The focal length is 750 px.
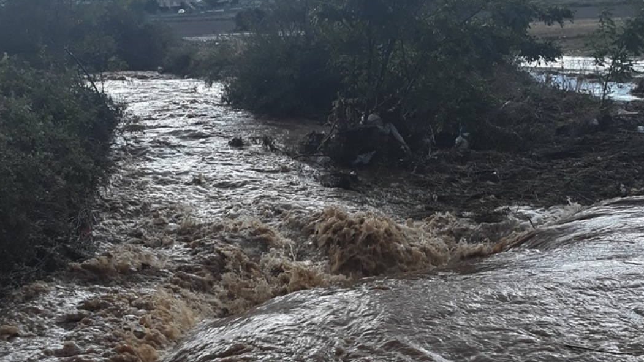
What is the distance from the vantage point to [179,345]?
6.61 metres

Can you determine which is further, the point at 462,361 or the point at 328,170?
the point at 328,170

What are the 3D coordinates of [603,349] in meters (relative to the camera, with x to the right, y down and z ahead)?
(2.02, 1.21, 5.40)

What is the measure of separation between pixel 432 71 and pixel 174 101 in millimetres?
9740

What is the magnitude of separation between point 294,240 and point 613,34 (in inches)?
450

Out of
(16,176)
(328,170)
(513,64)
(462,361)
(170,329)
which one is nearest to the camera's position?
(462,361)

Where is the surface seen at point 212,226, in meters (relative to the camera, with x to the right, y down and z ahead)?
(-1.45, 0.59, 9.87)

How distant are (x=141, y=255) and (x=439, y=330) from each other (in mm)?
4156

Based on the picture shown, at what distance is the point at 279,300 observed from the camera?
24.1ft

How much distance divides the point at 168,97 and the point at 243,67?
11.3ft

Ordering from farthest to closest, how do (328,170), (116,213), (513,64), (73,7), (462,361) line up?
(513,64) → (73,7) → (328,170) → (116,213) → (462,361)

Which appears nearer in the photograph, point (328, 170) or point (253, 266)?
point (253, 266)

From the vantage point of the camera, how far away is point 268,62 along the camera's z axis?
19672 millimetres

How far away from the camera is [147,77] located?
1171 inches

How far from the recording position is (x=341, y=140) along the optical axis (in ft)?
44.8

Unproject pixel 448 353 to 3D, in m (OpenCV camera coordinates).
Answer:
(0.94, 1.28, 5.56)

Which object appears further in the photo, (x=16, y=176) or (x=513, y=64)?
(x=513, y=64)

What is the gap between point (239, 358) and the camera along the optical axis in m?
5.73

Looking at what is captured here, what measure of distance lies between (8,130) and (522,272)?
618cm

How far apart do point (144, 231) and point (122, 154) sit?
15.8ft

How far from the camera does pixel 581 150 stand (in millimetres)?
13851

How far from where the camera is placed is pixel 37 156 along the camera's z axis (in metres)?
8.99

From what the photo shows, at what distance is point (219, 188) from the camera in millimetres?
11797
